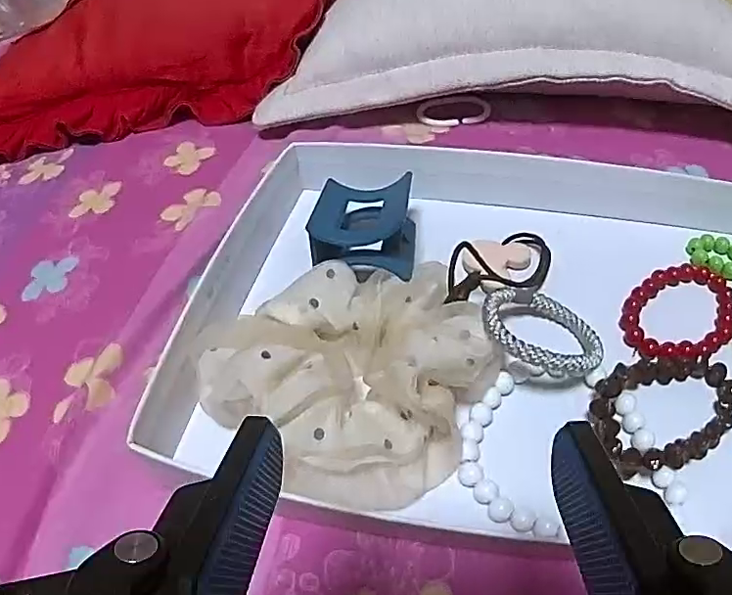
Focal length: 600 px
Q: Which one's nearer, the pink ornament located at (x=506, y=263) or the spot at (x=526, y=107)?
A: the pink ornament located at (x=506, y=263)
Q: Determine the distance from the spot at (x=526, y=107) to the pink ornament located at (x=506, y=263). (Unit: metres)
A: 0.177 meters
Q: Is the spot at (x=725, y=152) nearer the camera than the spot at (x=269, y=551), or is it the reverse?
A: the spot at (x=269, y=551)
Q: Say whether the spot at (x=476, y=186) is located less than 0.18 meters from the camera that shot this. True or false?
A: false
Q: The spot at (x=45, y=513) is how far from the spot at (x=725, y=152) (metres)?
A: 0.468 meters
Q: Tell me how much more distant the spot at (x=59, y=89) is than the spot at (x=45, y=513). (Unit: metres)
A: 0.214 meters
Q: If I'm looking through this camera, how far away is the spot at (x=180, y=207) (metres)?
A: 0.367 meters
